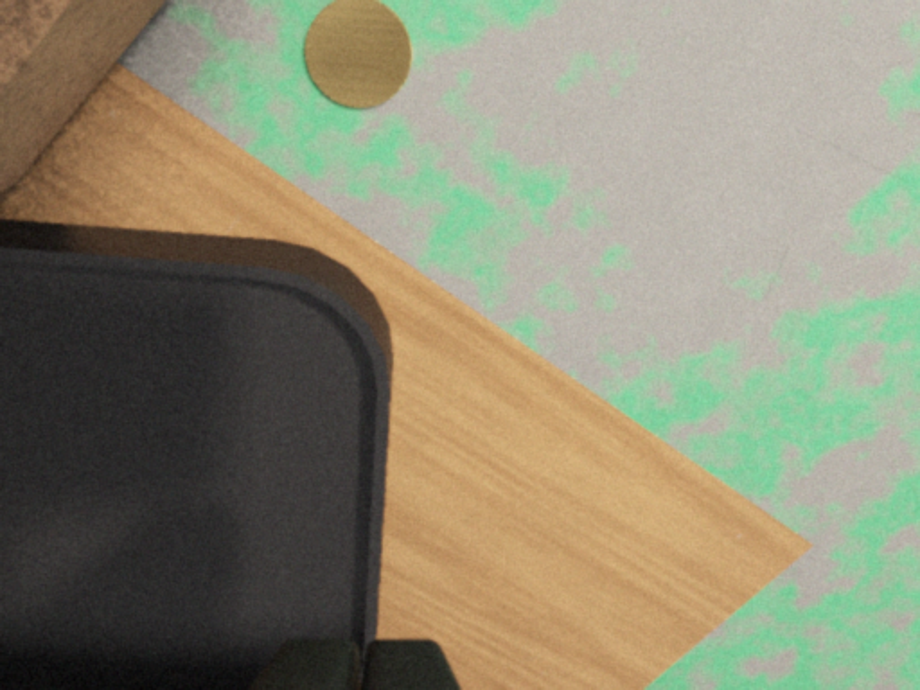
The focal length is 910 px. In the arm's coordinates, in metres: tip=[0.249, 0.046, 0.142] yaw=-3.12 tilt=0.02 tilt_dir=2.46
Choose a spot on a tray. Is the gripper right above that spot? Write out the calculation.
Tray: pixel (184, 455)
Spot straight below the gripper: (410, 230)
Offset right in the picture ≈ -0.059 m
Offset up in the picture ≈ -0.060 m
Picture right, in the arm's axes = (cos(yaw), sin(yaw)) = (cos(-3.12), sin(-3.12)) = (-1.000, -0.022)
Picture up, in the arm's axes = (-sin(yaw), cos(yaw)) = (0.022, -1.000)
Move = offset right × picture right + offset up × picture up = -0.059 × (-1.000, -0.022) + (-0.060) × (0.022, -1.000) = (0.058, 0.061) m
Goal = tip + move = (0.249, 0.046) + (0.058, 0.061) = (0.307, 0.107) m
Distance to move = √(0.058² + 0.061²) = 0.084 m
Lined up (within 0.02 m)? 0.084 ≥ 0.02, so no
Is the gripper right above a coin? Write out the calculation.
Coin: pixel (358, 53)
Spot straight below the gripper: (410, 230)
Offset right in the picture ≈ -0.009 m
Offset up in the picture ≈ 0.040 m
Picture right, in the arm's axes = (cos(yaw), sin(yaw)) = (cos(-3.12), sin(-3.12)) = (-1.000, -0.022)
Picture up, in the arm's axes = (-sin(yaw), cos(yaw)) = (0.022, -1.000)
Move = offset right × picture right + offset up × picture up = -0.009 × (-1.000, -0.022) + 0.040 × (0.022, -1.000) = (0.010, -0.040) m
Goal = tip + move = (0.249, 0.046) + (0.010, -0.040) = (0.259, 0.006) m
Distance to move = √(0.010² + (-0.040)²) = 0.041 m
Lined up (within 0.02 m)? 0.041 ≥ 0.02, so no
